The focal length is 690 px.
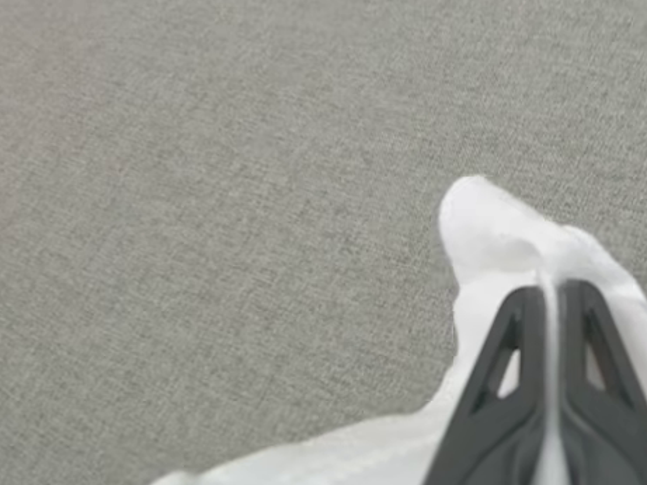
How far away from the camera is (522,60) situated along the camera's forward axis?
0.684ft

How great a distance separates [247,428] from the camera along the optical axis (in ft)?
0.62

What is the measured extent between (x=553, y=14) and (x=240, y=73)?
11.4 centimetres

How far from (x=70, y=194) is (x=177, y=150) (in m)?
0.04

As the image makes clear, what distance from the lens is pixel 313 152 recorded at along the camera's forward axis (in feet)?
0.75

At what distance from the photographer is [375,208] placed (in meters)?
0.20

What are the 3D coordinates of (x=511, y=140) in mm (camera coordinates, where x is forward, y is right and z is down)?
(193, 52, -29)

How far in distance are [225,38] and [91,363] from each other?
130mm

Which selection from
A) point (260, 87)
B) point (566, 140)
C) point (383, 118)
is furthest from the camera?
point (260, 87)

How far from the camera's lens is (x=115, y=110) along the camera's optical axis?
291 mm

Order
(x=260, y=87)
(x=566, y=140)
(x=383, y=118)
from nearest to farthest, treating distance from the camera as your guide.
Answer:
(x=566, y=140) → (x=383, y=118) → (x=260, y=87)

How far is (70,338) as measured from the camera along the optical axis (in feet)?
0.78

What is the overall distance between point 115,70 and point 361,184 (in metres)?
0.14

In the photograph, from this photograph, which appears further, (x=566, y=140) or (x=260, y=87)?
(x=260, y=87)

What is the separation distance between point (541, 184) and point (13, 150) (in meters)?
0.21

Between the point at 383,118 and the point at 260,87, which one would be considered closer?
the point at 383,118

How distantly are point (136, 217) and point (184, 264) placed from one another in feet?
0.10

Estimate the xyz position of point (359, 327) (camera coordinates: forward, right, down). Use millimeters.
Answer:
(185, 9, 22)

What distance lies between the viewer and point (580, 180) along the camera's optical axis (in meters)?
0.17

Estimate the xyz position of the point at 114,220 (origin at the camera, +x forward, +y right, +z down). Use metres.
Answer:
(0.256, -0.065, -0.007)

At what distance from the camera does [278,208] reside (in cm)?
22.2

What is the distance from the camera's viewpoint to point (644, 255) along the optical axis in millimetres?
155
